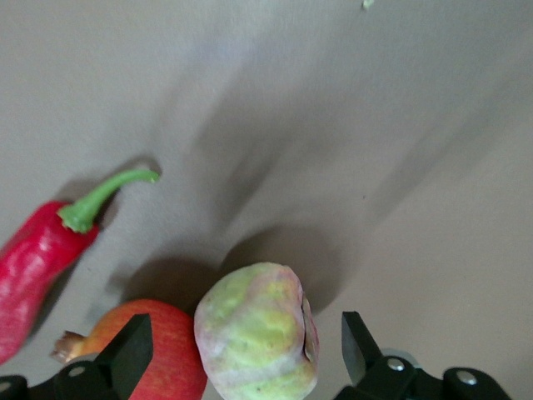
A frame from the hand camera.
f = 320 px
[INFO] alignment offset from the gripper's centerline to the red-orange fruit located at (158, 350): Left: 1.8 inches, down: 0.6 inches
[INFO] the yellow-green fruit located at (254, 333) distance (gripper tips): 0.4 inches
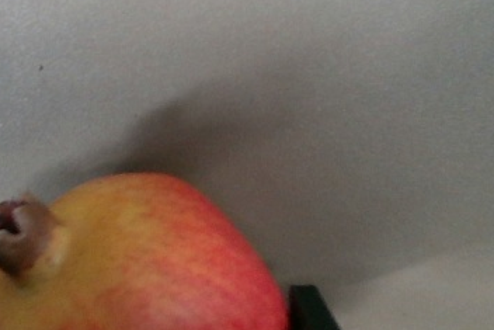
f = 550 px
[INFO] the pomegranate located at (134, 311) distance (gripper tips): 2.2 inches
